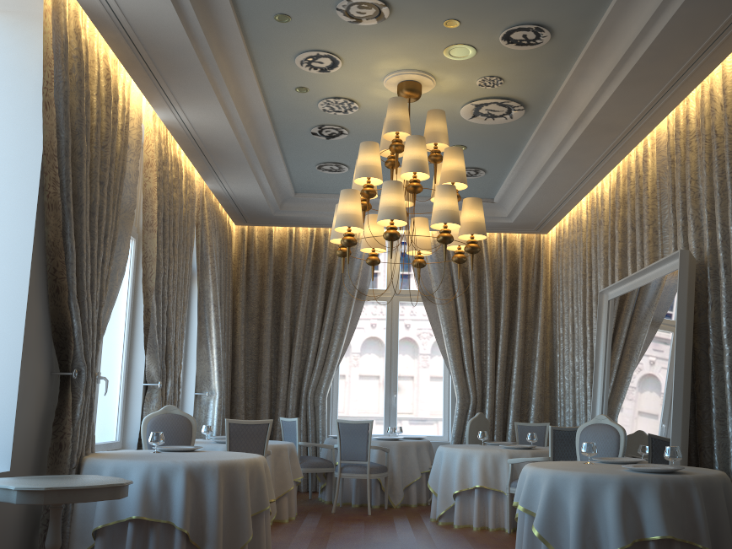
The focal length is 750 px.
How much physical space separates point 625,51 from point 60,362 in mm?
5044

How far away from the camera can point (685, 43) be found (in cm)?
572

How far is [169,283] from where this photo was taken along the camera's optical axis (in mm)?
8159

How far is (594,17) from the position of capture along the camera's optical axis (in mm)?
5888

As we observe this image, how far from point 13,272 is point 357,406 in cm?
1347

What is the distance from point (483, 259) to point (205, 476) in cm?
728

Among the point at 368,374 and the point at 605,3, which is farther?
the point at 368,374

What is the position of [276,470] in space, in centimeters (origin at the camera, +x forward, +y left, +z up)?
(816, 98, -214)

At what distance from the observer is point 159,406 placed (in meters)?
7.94

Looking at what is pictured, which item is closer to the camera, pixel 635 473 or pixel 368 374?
pixel 635 473

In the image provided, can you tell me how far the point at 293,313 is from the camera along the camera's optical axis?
38.9 feet

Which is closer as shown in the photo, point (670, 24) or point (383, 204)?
point (670, 24)

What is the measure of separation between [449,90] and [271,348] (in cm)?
579

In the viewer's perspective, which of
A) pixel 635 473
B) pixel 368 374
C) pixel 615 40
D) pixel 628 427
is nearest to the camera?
pixel 635 473

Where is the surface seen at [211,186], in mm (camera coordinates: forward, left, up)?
(9863, 2020, 1145)

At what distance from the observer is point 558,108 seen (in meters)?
7.52

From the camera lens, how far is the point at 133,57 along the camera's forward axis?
6.30 meters

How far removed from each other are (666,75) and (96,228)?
15.9ft

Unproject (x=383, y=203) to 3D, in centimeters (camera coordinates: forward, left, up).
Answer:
(624, -14, 59)

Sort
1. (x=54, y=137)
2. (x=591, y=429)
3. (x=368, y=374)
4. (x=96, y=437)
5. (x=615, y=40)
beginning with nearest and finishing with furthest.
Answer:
(x=54, y=137) → (x=615, y=40) → (x=591, y=429) → (x=96, y=437) → (x=368, y=374)

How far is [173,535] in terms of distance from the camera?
532 cm

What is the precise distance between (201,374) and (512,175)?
4.96 metres

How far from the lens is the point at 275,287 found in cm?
1193
